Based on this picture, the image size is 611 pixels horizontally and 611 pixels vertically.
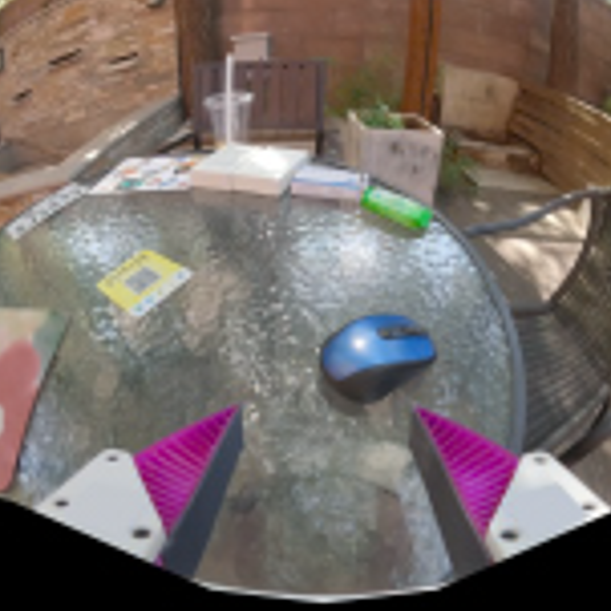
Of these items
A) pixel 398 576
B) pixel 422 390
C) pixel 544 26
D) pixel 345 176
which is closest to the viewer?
pixel 398 576

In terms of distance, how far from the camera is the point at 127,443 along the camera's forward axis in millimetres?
217

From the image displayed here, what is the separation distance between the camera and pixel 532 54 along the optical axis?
92.63 inches

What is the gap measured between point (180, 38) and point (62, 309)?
3.017 meters

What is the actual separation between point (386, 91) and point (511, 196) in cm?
158.7

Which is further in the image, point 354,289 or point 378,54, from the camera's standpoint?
point 378,54

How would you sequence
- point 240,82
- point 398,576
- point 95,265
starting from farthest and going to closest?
1. point 240,82
2. point 95,265
3. point 398,576

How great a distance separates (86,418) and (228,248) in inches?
9.31

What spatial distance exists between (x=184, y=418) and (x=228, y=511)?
0.077 meters

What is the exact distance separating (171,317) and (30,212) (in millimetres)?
452

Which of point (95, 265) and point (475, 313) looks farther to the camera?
point (95, 265)

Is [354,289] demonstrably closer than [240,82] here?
Yes

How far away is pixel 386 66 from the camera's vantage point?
8.734 ft

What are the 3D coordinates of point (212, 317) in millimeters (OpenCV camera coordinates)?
(-84, 11, 311)

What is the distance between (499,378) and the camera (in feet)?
0.850

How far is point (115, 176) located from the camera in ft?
1.823

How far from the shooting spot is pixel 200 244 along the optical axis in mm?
391

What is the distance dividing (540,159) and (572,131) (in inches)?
20.59

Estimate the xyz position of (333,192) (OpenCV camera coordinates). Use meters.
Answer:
(0.038, -0.154, 0.465)

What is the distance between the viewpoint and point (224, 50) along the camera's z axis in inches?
100.04

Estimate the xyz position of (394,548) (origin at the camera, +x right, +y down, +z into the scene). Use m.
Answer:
(0.051, 0.148, 0.171)

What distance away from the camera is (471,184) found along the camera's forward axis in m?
2.207

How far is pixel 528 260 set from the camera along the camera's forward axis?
5.239ft
